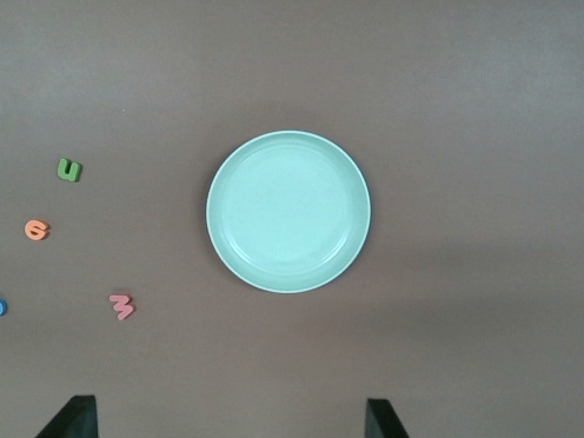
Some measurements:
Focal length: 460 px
By how much should the gripper move forward to bring its tips level with the plate at <287, 217>?
A. 67.8 cm B. 41.7 cm
B. 41.7 cm
how much do we shift the wrist sideways to center the fingers on the plate at <287, 217>
A. 4.3 cm left B. 4.3 cm right
B. 4.3 cm right
